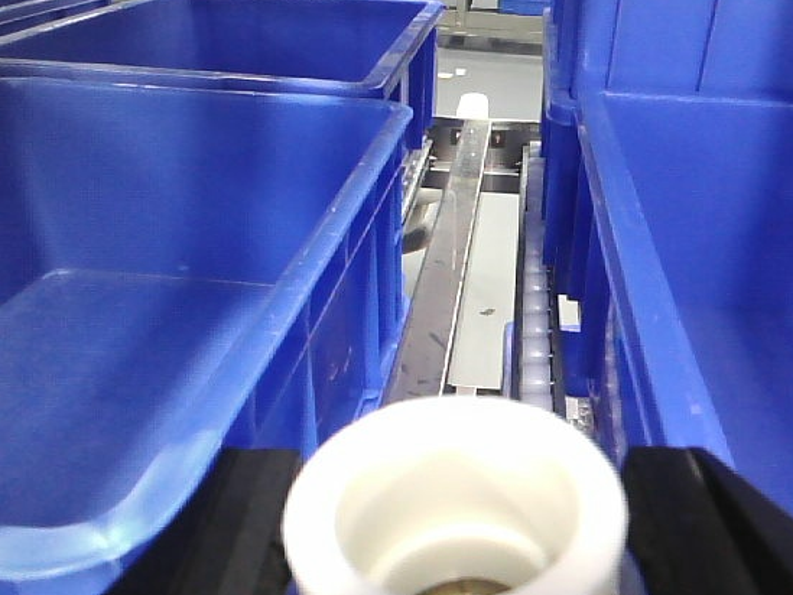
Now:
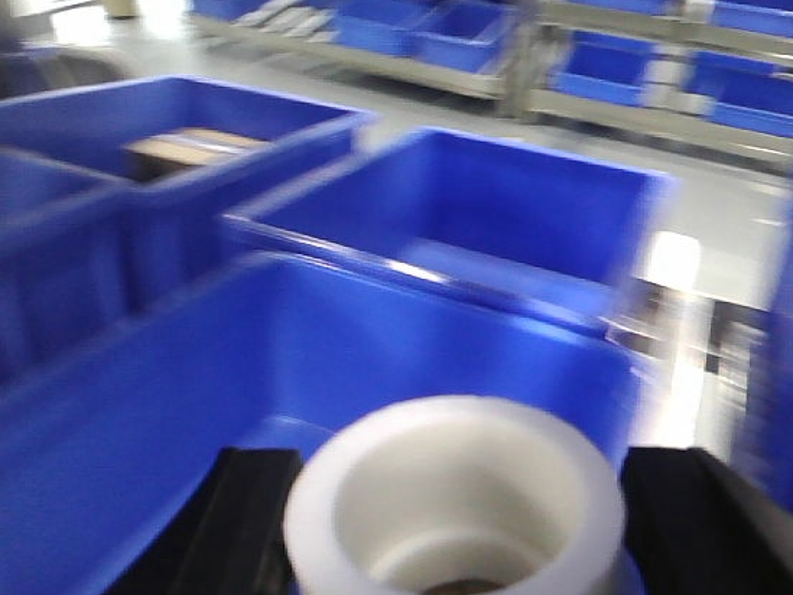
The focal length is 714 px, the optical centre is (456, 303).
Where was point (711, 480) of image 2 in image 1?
on the gripper
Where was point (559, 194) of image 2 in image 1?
[333, 35]
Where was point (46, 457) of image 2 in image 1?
out of view
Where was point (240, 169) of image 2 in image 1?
out of view
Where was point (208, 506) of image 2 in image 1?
on the gripper
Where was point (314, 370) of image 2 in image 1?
[79, 208]
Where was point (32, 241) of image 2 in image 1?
out of view
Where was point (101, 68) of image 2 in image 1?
out of view
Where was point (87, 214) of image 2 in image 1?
out of view
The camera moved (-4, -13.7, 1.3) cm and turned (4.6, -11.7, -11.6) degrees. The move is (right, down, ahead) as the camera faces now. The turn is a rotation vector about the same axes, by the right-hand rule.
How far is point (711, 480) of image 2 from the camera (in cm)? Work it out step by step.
Match in image 1: it moves with the camera, so can't triangulate
Depth ≈ 10.4 cm
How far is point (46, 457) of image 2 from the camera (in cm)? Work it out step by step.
Match in image 1: out of view, so can't triangulate
Depth ≈ 42.5 cm
